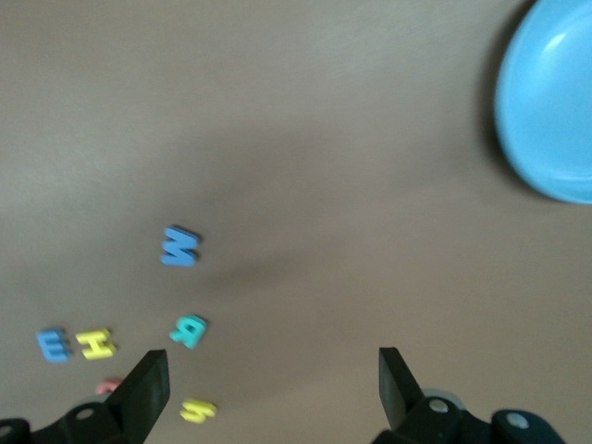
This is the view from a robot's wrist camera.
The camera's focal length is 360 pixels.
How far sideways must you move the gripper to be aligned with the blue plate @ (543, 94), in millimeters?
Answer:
220 right
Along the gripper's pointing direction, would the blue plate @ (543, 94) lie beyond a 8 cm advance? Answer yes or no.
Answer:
yes
